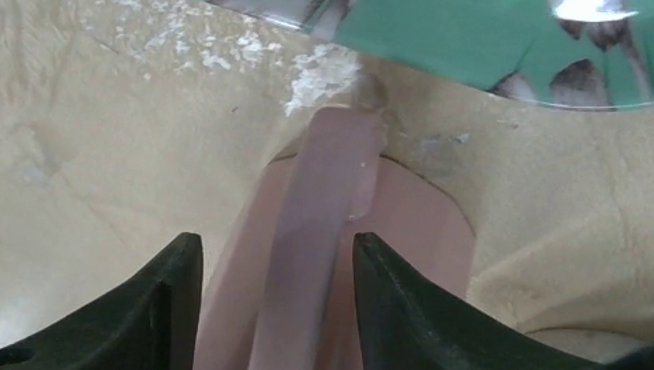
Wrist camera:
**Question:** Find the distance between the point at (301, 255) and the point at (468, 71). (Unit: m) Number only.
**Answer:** 0.056

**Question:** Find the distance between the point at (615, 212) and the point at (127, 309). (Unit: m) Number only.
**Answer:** 0.144

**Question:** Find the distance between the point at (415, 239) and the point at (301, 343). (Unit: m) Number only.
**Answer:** 0.057

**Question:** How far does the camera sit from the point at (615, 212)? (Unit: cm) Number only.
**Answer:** 17.8

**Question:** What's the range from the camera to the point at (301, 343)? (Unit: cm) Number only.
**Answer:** 13.3

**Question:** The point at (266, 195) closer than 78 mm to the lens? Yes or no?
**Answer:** No

